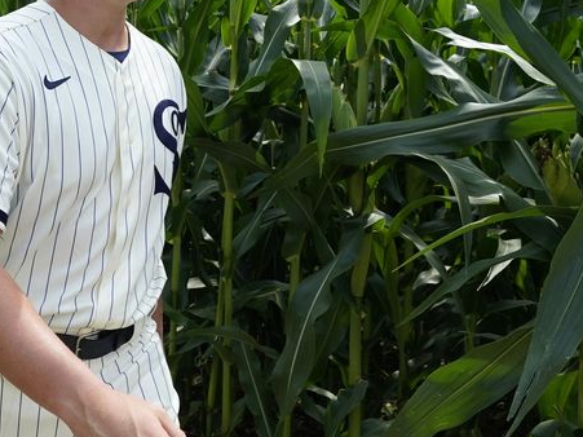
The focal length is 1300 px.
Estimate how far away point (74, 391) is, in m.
1.708
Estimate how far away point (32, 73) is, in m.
2.157
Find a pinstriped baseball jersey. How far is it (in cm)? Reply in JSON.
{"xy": [62, 160], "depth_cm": 215.4}
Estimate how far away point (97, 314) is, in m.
2.189
